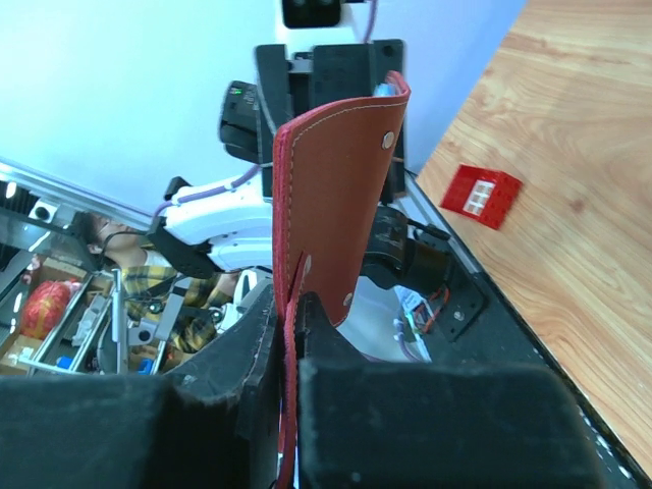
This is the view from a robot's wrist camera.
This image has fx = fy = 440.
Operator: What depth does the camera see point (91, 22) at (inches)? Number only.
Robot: 25.9
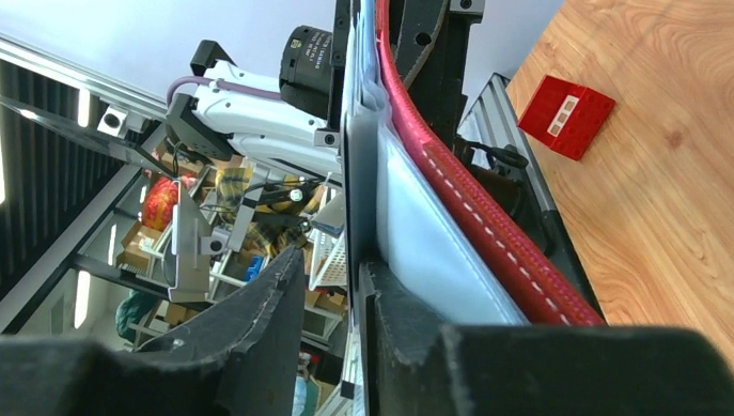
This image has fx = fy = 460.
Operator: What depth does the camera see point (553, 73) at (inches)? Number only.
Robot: 22.0
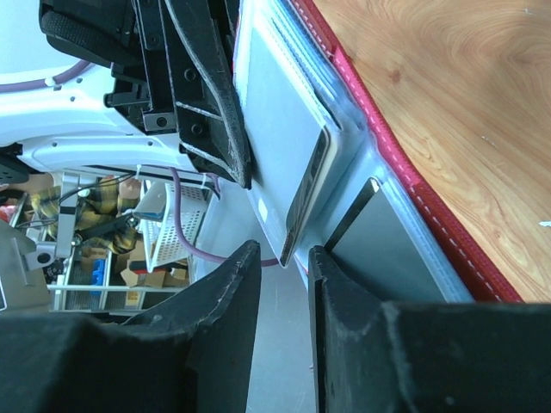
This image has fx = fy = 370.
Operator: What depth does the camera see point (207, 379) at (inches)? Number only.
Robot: 2.8
